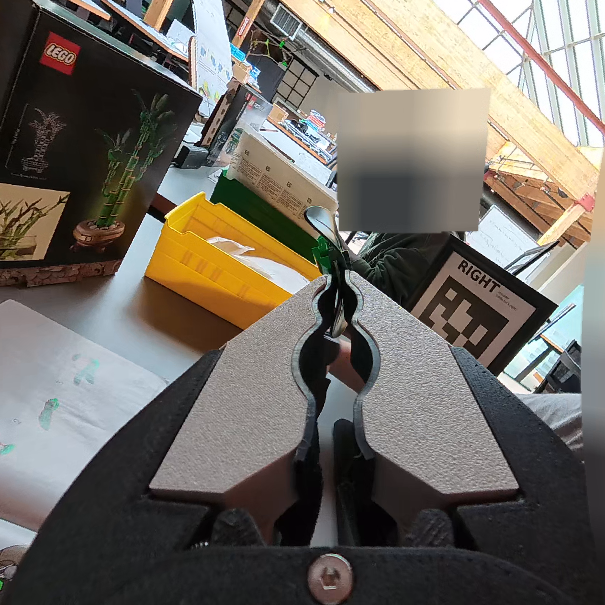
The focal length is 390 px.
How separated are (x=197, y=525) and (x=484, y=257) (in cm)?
75.0

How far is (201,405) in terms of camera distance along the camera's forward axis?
0.083 m

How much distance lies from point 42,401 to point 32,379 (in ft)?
0.083

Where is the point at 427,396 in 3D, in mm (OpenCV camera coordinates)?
(28, 20, 79)

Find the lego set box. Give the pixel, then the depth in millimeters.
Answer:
(47, 160), 380 millimeters

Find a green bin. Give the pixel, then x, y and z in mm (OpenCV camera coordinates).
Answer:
(255, 202), at (-94, -231, 904)

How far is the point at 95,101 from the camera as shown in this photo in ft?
1.236

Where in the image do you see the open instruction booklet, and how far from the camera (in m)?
(7, 408), 0.334 m

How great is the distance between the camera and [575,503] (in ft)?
0.187

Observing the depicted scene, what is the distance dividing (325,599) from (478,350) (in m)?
0.727

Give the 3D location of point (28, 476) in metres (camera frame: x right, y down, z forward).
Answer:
(-0.192, 0.125, 0.299)

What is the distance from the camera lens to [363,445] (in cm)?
7.1

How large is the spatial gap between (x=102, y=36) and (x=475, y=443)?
0.444 meters

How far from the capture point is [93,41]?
0.343 metres

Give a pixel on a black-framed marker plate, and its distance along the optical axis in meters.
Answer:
(479, 314), 0.699 meters

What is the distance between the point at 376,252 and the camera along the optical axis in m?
1.140

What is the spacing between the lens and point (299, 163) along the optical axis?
187.2 cm

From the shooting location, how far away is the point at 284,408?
0.080 meters

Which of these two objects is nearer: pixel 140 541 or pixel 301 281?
pixel 140 541

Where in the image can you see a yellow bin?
[221, 264]
